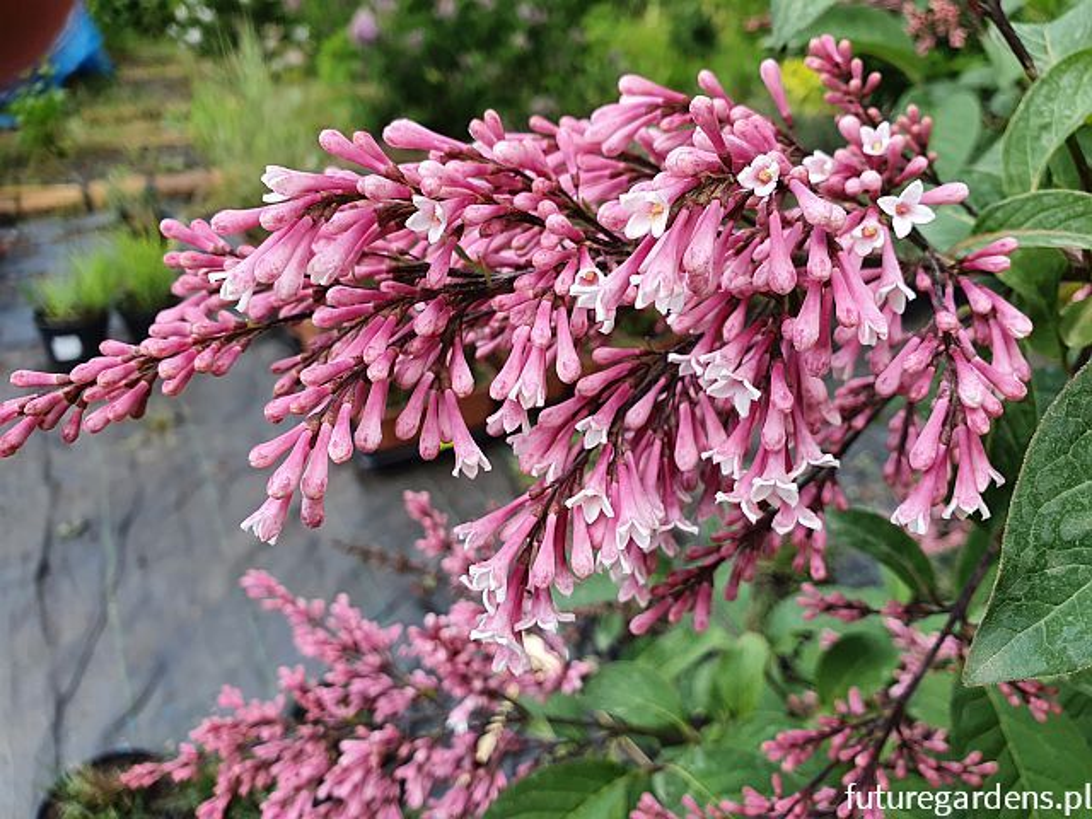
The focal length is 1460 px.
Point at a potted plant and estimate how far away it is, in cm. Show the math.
Position in the image: (74, 309)
Endpoints: (57, 369), (91, 255)
Size in the image = √((91 − 57)² + (369 − 255)²) = 119 px
Physical size ≈ 21.4 cm
Depth = focal length × physical size / size in the image = 1460 × 21.4 / 119 = 262.6 cm
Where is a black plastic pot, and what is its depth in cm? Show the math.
Position in the image: (72, 338)
Endpoints: (43, 343), (108, 328)
Size in the image = √((108 − 43)² + (343 − 328)²) = 67 px
Physical size ≈ 11.9 cm
Depth = focal length × physical size / size in the image = 1460 × 11.9 / 67 = 259.3 cm
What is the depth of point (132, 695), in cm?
211.8
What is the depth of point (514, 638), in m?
1.279
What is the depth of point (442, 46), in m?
2.970
